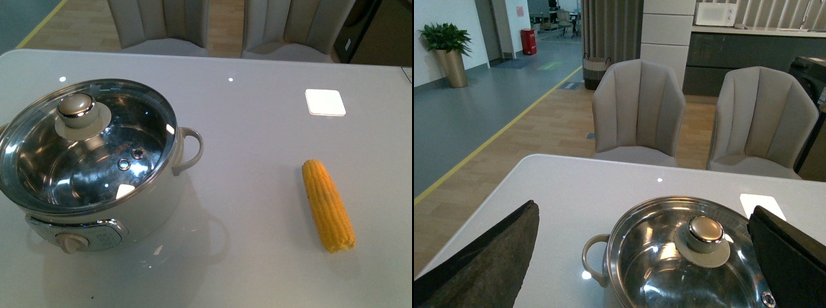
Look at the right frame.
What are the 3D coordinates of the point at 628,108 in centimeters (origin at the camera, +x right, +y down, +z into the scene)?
(5.0, -27.2, 141.4)

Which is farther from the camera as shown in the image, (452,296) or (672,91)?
(672,91)

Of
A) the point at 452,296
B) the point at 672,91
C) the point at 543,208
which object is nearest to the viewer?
the point at 452,296

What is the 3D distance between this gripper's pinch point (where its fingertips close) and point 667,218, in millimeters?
348

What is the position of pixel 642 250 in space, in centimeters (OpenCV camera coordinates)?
(3.7, 15.1, 41.8)

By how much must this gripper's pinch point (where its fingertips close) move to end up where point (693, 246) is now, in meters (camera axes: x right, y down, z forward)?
(0.082, 0.089, 0.217)

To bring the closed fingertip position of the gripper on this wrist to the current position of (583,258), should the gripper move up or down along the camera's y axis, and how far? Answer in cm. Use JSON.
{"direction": "down", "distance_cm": 12.3}

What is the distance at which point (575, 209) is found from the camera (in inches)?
24.83

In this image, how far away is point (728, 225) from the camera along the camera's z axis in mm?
410

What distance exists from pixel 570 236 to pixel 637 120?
1.005 meters

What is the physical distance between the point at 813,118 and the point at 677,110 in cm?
63.9

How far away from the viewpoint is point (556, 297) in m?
0.434

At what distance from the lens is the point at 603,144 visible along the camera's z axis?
145.3 cm

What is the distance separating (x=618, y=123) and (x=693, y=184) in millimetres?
802

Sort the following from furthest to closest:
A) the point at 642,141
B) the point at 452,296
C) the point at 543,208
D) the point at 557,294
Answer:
the point at 642,141
the point at 543,208
the point at 557,294
the point at 452,296

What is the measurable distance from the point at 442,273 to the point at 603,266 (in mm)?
317

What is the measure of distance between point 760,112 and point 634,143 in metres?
0.687

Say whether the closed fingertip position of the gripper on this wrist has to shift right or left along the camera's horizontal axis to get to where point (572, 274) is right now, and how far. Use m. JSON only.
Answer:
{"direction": "left", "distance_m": 0.096}

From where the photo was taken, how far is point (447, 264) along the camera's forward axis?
0.065 metres

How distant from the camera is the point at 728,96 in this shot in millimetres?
1256

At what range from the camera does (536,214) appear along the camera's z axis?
99mm

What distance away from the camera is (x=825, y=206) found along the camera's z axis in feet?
2.167

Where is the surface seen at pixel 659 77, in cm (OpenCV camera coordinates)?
(20.3, -41.1, 130.3)

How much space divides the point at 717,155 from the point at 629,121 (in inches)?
20.23

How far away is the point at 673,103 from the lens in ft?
4.213

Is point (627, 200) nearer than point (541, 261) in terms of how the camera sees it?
No

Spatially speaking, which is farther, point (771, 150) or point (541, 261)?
point (771, 150)
